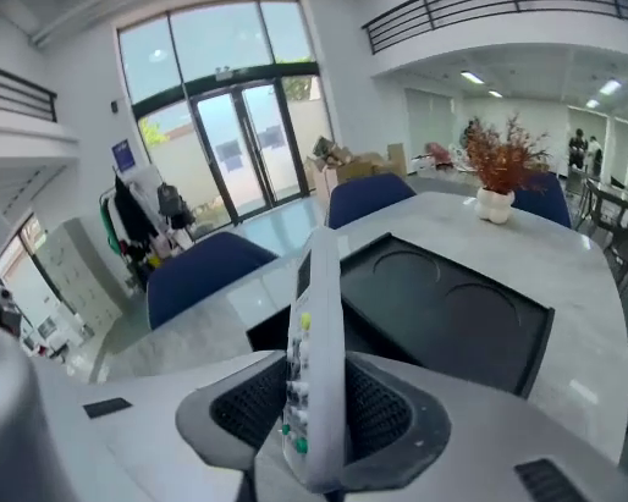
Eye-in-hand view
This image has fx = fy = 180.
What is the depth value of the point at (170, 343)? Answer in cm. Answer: 28.9 cm
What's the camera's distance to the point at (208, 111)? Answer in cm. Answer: 250.4 cm
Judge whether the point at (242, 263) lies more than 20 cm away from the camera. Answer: Yes
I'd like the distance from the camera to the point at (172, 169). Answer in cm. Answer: 264.5 cm
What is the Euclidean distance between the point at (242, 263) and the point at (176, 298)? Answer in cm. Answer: 19.8 cm
